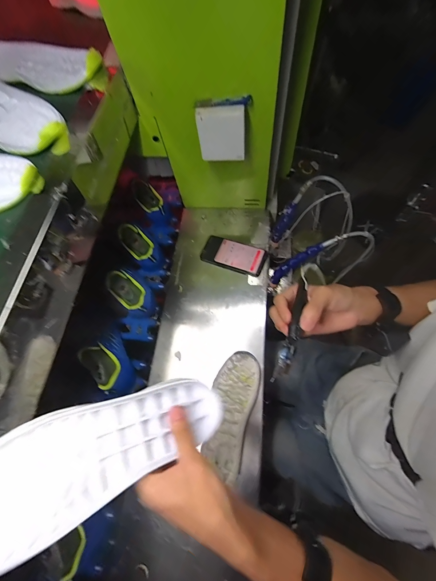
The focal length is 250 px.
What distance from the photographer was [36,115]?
0.38 metres

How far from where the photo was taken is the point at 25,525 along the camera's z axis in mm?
195

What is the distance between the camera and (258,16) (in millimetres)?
437

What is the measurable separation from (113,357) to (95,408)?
0.31m

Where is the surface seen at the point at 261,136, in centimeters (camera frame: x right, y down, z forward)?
(8.9, -31.3, 51.1)

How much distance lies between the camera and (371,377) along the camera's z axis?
19.70 inches

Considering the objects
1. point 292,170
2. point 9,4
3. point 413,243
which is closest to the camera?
point 9,4

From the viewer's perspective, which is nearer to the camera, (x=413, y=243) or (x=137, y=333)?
(x=137, y=333)

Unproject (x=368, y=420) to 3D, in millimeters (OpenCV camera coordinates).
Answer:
(279, 241, 467)

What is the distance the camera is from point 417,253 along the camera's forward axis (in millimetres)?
848

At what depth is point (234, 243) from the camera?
63.9 centimetres

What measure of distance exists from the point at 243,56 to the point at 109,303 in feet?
2.13

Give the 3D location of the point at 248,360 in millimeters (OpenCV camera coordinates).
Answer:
(61, 142, 513)

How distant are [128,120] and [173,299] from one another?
15.09 inches

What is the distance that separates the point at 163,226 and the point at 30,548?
66.9 centimetres

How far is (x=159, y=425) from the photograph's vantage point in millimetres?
272

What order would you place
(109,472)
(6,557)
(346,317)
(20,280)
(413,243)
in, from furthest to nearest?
(413,243), (346,317), (20,280), (109,472), (6,557)

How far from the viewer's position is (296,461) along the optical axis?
55.4cm

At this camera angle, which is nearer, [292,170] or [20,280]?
[20,280]

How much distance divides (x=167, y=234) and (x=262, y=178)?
0.991 ft

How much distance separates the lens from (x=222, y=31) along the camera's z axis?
0.56 m

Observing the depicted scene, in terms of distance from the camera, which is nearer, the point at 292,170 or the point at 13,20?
the point at 13,20

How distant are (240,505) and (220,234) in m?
0.57
